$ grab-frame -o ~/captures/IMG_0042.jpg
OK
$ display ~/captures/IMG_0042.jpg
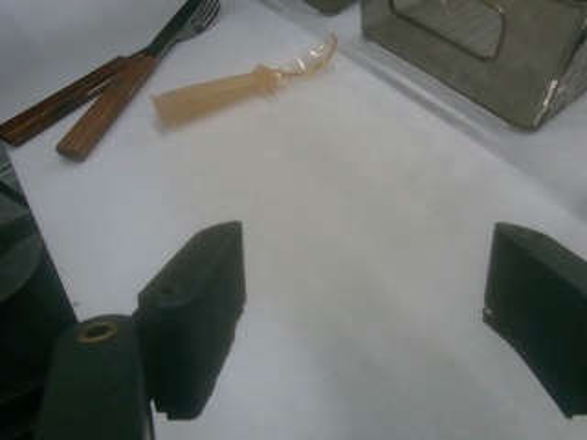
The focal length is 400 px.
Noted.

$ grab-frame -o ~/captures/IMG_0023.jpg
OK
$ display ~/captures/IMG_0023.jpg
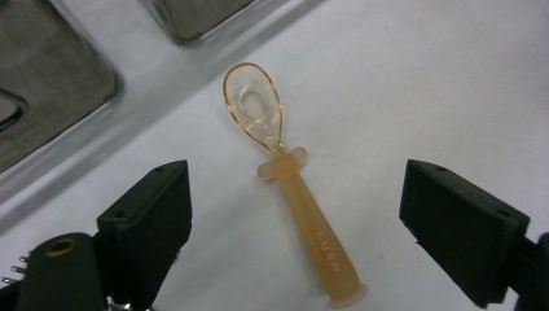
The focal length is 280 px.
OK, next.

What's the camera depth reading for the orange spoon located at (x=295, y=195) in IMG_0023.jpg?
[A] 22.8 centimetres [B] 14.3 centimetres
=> [B] 14.3 centimetres
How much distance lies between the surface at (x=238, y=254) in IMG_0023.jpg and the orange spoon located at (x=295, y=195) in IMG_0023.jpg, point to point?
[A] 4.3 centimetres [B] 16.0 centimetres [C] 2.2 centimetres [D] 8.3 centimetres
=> [A] 4.3 centimetres
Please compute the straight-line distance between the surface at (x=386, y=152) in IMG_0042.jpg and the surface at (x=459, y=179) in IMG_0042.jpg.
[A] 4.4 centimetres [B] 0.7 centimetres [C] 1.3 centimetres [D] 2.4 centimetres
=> [A] 4.4 centimetres
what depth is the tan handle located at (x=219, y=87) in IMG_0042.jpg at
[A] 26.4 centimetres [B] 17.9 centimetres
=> [A] 26.4 centimetres
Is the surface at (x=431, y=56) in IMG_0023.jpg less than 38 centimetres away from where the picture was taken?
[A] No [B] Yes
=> [B] Yes
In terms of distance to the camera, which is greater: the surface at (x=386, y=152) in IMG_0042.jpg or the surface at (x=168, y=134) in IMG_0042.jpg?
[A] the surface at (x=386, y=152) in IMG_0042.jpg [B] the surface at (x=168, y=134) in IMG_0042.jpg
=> [B] the surface at (x=168, y=134) in IMG_0042.jpg
